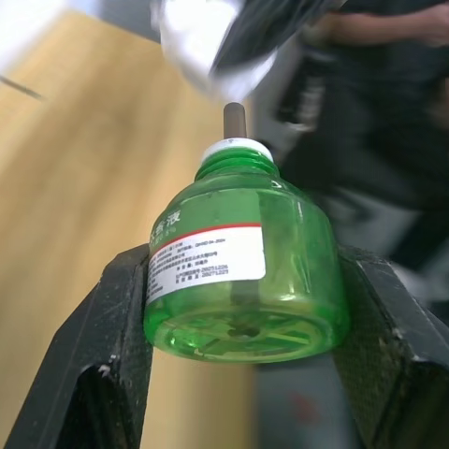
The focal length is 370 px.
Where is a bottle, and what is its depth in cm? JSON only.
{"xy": [243, 271], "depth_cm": 6.4}
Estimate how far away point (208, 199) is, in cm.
7.4
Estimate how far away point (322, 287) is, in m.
0.067
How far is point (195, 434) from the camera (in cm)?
24.4
